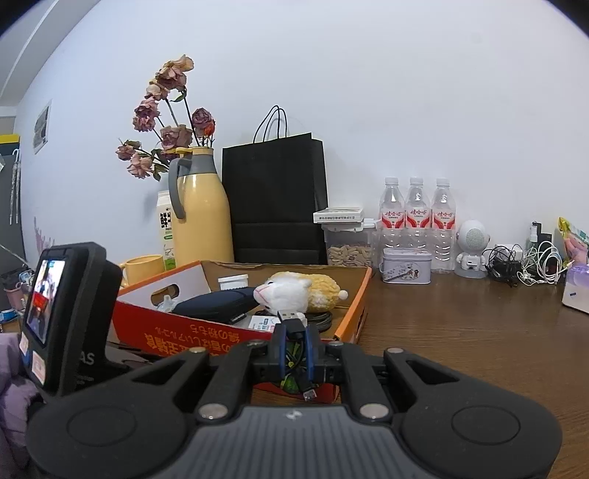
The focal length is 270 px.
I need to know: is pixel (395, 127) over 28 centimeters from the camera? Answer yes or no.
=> Yes.
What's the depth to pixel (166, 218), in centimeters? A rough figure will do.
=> 67 centimeters.
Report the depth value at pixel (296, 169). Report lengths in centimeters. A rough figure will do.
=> Roughly 58 centimeters from the viewpoint.
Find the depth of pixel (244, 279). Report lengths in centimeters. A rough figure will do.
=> Its depth is about 36 centimeters.
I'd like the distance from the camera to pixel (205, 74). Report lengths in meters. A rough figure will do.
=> Looks like 0.71 meters.
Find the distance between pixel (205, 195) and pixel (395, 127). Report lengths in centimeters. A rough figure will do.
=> Looks like 48 centimeters.
